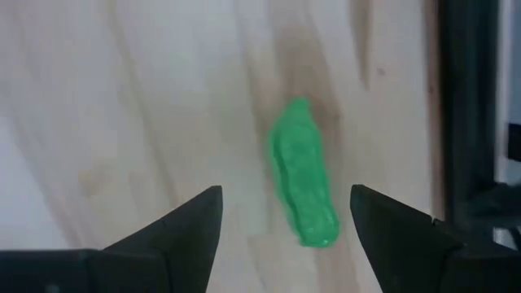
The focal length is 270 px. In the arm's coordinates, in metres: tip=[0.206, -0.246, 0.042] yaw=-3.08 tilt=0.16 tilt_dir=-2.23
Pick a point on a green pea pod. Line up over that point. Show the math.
Green pea pod: at (301, 178)
Going straight down, the gripper lands at: (271, 162)
Offset right in the image: about 0.016 m
Offset up in the image: about -0.008 m
Image right, in the arm's axes = (cos(yaw), sin(yaw)) = (cos(-3.08), sin(-3.08)) = (-0.998, -0.062)
Image up, in the arm's axes = (-sin(yaw), cos(yaw)) = (0.062, -0.998)
Move = offset right * image right + offset up * image up = 0.016 * (-0.998, -0.062) + (-0.008) * (0.062, -0.998) = (-0.016, 0.007) m
Target = tip + move = (0.206, -0.246) + (-0.016, 0.007) = (0.190, -0.239) m
Length of the move = sqrt((-0.016)^2 + 0.007^2) = 0.017 m
Lined up before the move (within 0.02 m)? 0.017 < 0.02, so yes
